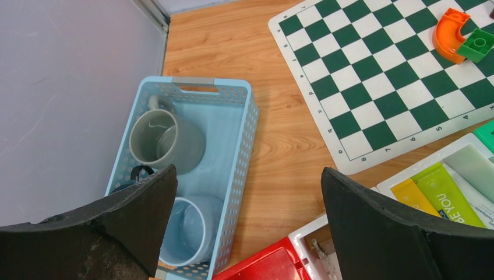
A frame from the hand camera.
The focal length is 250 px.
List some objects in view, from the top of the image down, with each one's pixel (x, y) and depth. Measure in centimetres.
1. orange curved toy block: [447, 38]; 37.6 cm
2. green toy block: [479, 43]; 34.5 cm
3. green white checkered board: [371, 76]; 40.7 cm
4. light blue plastic basket: [226, 111]; 46.6 cm
5. gray mug: [160, 138]; 45.0 cm
6. green yellow packet: [434, 182]; 32.0 cm
7. light blue mug: [190, 234]; 41.2 cm

